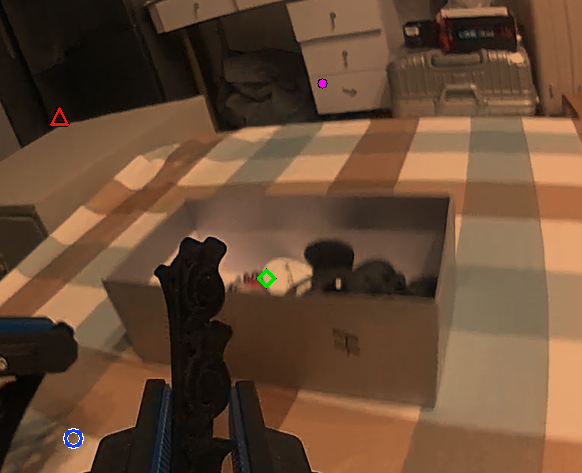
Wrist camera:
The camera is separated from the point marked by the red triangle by 92.4 in.
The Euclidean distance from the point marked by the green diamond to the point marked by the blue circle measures 5.9 in.
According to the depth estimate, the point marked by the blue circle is 8.9 in from the camera.
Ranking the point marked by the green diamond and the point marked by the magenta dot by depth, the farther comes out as the point marked by the magenta dot.
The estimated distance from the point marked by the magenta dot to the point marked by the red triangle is 60.2 in.
